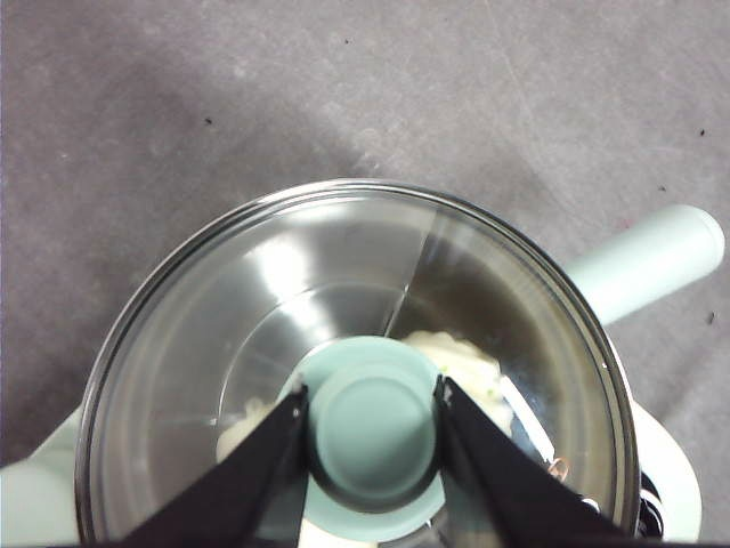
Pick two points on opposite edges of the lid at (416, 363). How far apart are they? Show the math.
Actual size: about 15.0 cm
Edges: (98, 357), (618, 367)
Size in the image = sqrt((618 - 98)^2 + (367 - 357)^2) = 520 px
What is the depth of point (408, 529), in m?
0.115
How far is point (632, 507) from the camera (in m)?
0.146
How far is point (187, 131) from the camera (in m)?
0.321
